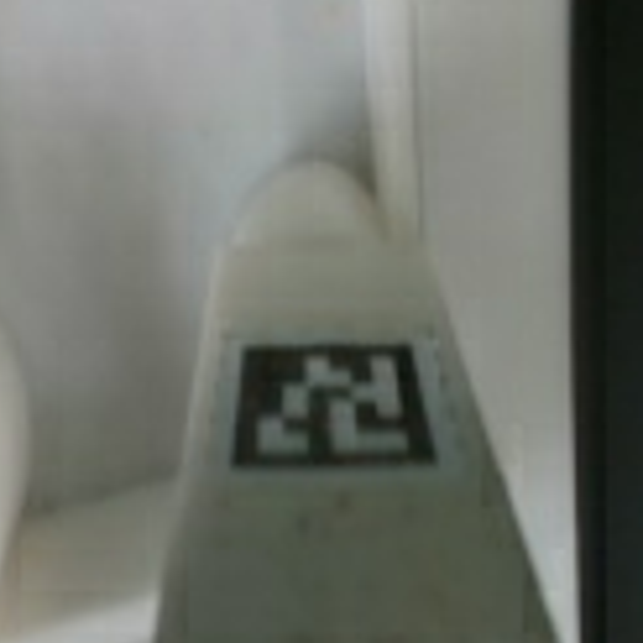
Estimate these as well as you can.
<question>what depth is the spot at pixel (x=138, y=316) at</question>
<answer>15.0 centimetres</answer>
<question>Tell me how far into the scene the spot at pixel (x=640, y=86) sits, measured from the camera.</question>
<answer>14.9 centimetres</answer>
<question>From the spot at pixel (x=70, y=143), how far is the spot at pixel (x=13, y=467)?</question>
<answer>3.4 centimetres</answer>
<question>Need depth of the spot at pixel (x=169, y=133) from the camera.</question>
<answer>14.4 centimetres</answer>
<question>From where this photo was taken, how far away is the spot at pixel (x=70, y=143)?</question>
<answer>14.3 centimetres</answer>
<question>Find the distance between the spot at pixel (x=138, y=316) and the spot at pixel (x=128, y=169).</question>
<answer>1.5 centimetres</answer>
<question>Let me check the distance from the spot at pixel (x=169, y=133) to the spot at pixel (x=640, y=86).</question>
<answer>8.3 centimetres</answer>
